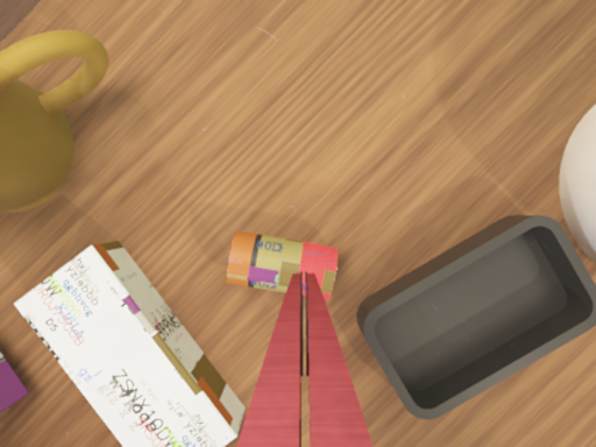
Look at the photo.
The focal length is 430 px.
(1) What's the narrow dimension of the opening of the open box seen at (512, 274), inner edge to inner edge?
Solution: 5.0 cm.
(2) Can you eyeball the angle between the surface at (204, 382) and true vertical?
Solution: 1°.
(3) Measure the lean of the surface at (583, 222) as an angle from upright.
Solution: 10°.
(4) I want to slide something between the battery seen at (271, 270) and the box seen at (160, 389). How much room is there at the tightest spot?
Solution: 3.5 cm.
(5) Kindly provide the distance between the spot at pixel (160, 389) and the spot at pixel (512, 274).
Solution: 18.0 cm.
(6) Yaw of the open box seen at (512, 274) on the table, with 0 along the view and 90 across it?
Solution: 56°.
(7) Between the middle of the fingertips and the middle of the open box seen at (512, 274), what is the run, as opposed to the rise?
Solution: 8.8 cm.
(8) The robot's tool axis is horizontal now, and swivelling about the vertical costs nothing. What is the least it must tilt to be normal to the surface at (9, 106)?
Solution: 1°.
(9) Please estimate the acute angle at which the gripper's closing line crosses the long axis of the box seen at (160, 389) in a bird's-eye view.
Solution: 54°.
